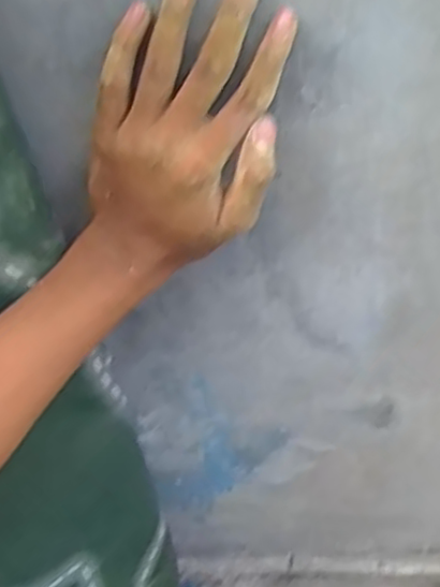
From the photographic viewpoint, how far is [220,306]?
1.765ft

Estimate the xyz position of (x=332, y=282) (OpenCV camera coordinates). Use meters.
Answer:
(0.079, -0.008, 0.506)

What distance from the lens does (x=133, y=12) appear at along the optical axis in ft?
1.205

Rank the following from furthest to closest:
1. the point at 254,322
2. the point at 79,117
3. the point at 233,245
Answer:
the point at 254,322
the point at 233,245
the point at 79,117

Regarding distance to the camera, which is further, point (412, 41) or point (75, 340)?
point (75, 340)

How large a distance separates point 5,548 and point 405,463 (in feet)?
1.174

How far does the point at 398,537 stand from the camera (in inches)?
31.03

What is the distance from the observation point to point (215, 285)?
524mm

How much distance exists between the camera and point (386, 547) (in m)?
0.804

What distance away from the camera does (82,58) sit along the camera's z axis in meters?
0.400

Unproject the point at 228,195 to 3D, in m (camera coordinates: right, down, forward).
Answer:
(0.005, -0.054, 0.405)

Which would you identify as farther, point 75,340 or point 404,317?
point 404,317

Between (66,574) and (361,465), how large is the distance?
28.1 cm

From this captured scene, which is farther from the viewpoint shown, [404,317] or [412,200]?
[404,317]

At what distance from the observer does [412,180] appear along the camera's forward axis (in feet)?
1.430

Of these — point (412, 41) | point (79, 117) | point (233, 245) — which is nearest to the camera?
point (412, 41)

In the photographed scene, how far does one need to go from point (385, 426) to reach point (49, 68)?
40.5 centimetres

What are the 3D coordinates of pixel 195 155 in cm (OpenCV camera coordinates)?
(-1.2, -7.3, 38.7)

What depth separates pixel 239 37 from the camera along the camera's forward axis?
36.8 cm

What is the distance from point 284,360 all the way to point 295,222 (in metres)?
0.144

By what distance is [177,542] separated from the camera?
2.691ft

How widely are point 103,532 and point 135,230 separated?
27.6cm

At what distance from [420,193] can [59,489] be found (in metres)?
0.328
